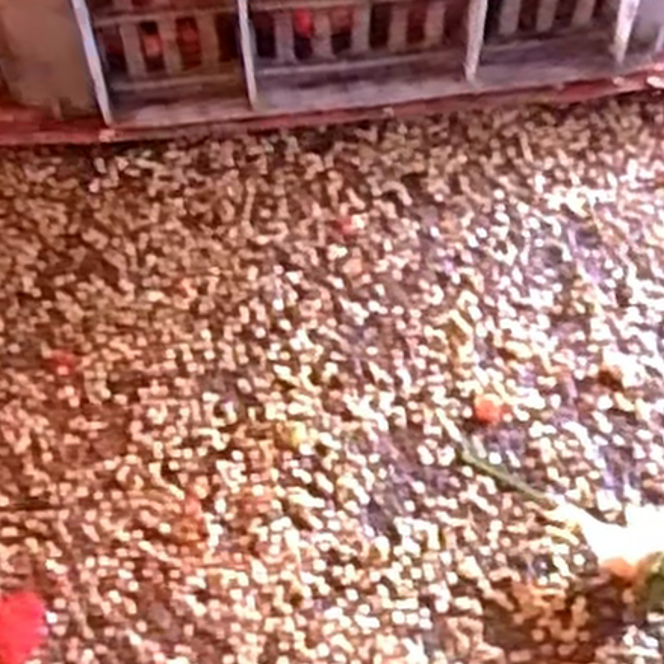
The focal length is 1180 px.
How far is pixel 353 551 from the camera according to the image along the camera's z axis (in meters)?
0.439

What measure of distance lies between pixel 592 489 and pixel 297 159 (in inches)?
7.85

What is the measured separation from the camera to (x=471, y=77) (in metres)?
0.532

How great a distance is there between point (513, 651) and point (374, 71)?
10.21 inches

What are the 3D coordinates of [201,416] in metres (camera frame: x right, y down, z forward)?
(-0.052, 0.034, 0.469)

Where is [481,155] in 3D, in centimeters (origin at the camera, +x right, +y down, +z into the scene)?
(6.8, -8.1, 54.1)

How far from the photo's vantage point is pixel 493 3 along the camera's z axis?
50.8cm

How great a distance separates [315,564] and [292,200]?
0.560ft

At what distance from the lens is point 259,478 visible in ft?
1.491

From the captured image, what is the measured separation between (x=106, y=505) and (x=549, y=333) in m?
0.193

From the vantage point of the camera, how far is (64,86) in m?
0.521

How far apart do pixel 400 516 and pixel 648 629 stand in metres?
0.097

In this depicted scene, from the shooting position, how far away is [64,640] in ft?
1.376

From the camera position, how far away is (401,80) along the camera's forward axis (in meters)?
0.534

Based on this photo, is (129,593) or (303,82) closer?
(129,593)

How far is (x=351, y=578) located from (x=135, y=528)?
0.276 ft

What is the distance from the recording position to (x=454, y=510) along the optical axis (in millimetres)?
449

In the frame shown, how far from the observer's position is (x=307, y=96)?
1.751 feet

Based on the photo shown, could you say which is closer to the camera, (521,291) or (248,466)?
(248,466)

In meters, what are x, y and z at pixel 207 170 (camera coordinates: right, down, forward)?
(-0.057, -0.073, 0.534)

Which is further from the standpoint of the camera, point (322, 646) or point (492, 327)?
point (492, 327)
